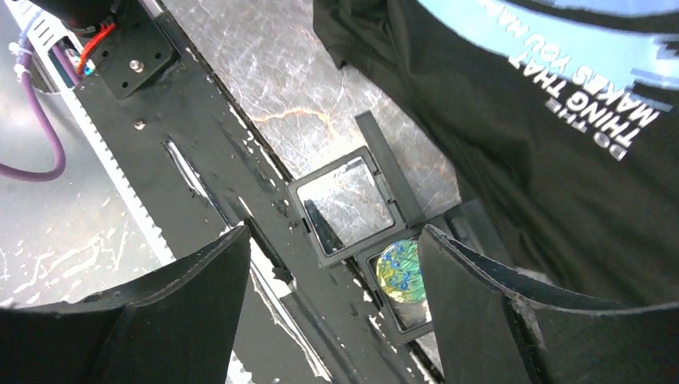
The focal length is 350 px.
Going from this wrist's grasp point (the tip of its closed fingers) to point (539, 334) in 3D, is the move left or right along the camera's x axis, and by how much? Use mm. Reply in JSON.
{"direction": "right", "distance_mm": 37}

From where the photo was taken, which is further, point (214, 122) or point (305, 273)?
point (214, 122)

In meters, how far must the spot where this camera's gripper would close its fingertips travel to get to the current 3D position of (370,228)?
0.116

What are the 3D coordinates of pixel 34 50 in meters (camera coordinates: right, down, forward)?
(-0.304, -0.144, 0.344)

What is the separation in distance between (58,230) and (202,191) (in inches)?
5.83

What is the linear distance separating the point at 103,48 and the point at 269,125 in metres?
0.181

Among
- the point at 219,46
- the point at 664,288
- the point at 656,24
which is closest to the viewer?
the point at 664,288

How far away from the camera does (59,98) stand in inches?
13.00

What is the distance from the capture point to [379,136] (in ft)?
0.637

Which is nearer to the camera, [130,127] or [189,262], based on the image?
[189,262]

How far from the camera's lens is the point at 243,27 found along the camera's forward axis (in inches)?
11.88

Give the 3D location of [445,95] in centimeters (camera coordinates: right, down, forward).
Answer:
(7.2, -6.5, 23.1)

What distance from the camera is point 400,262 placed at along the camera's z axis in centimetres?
24.0

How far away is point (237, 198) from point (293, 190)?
52 mm

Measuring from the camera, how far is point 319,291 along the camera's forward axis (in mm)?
263

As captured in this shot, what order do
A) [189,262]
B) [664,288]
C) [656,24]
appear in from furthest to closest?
[656,24]
[664,288]
[189,262]

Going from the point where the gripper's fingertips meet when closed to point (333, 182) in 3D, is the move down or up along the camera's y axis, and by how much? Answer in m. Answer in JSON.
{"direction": "up", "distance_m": 0.025}

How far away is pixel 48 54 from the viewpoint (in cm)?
34.0

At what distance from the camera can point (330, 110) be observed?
0.278 meters

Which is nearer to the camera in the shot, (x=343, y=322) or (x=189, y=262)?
(x=189, y=262)

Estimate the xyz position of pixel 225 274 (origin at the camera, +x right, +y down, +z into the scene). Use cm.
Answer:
(-3.7, 2.7, 11.4)

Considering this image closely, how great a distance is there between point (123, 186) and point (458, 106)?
285 mm

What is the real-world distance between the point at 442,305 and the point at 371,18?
0.214 metres

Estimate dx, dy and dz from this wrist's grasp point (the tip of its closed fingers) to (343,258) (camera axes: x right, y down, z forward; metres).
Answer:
(0.006, 0.032, 0.107)

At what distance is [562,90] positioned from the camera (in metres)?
0.242

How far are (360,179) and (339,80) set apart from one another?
0.083 m

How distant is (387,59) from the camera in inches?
10.27
